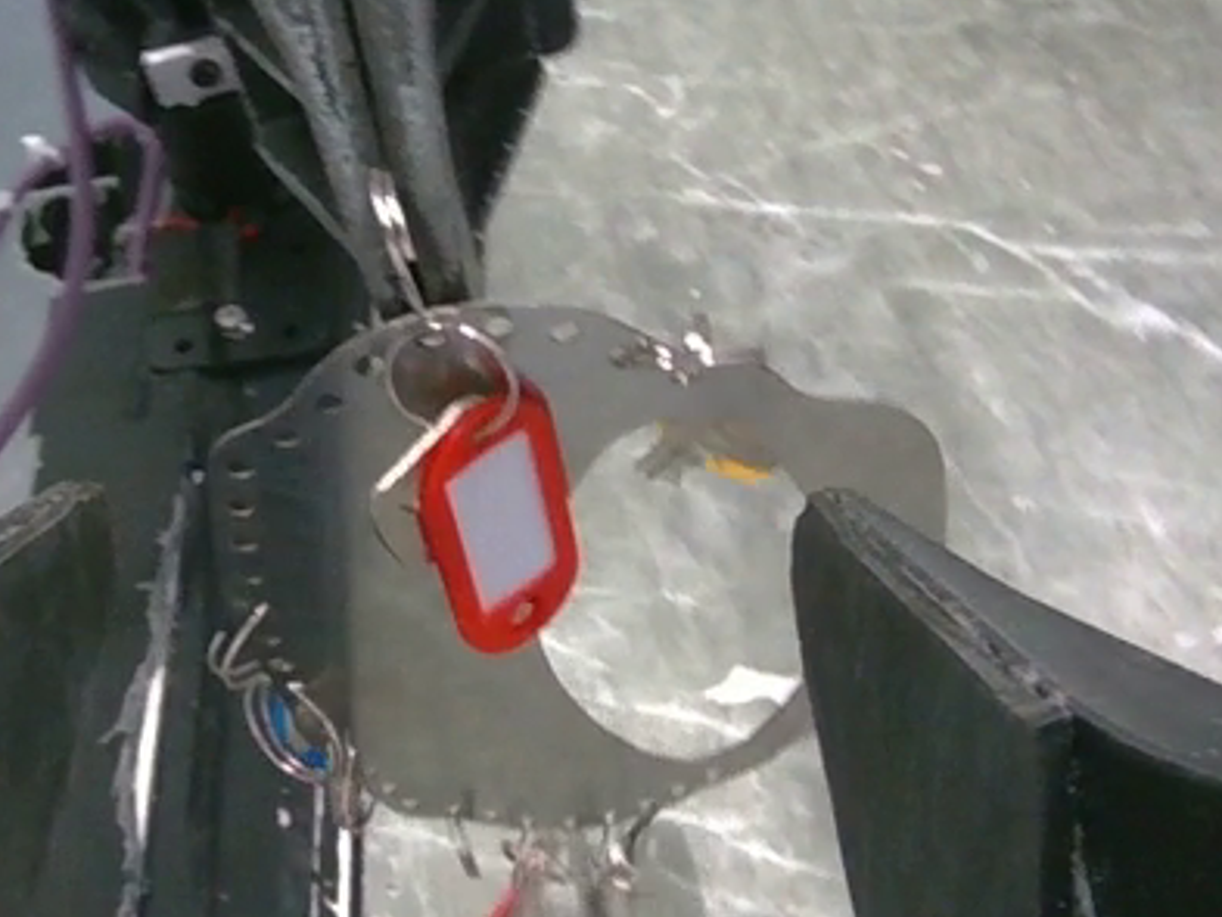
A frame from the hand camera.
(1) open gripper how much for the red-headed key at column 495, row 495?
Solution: Probably around 2.0 cm.
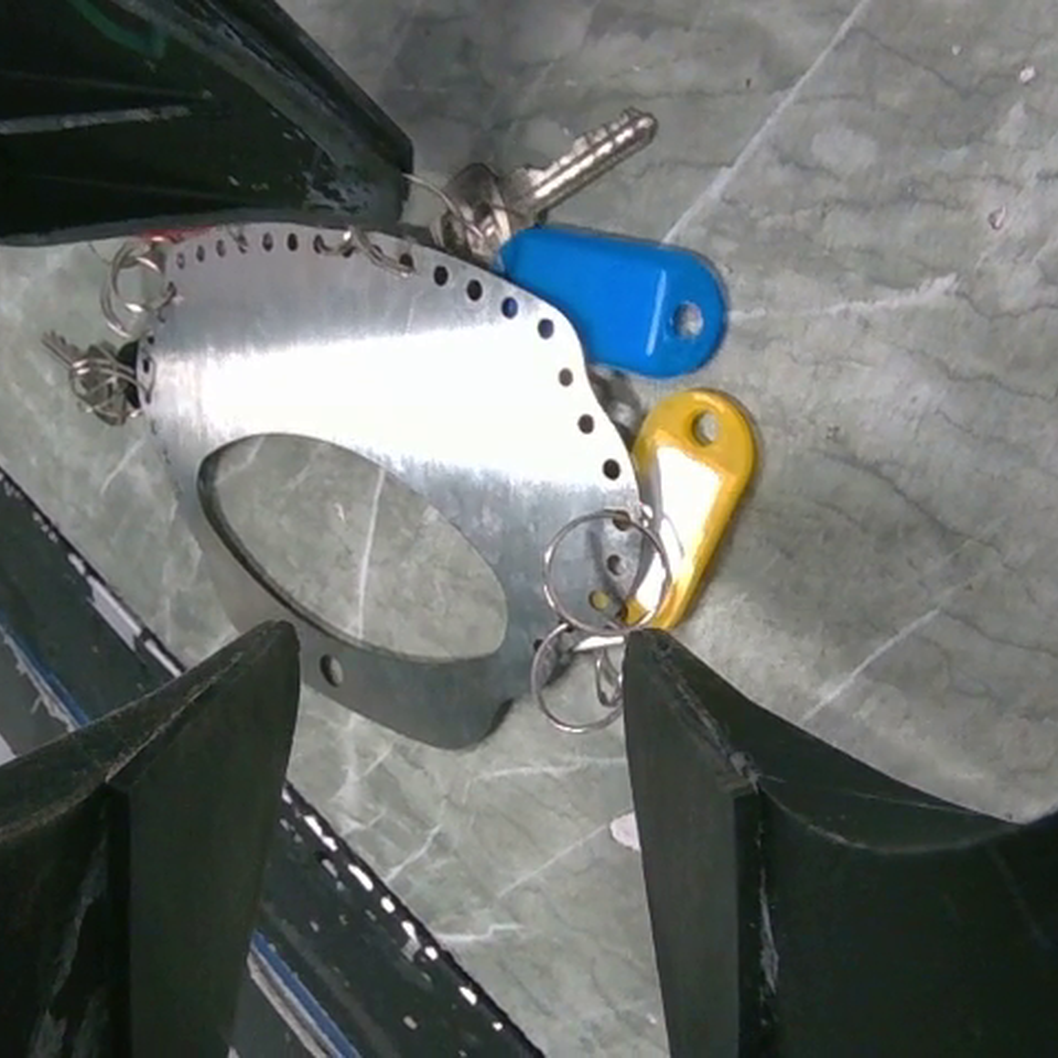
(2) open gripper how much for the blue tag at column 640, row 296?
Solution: Probably around 2.2 cm.
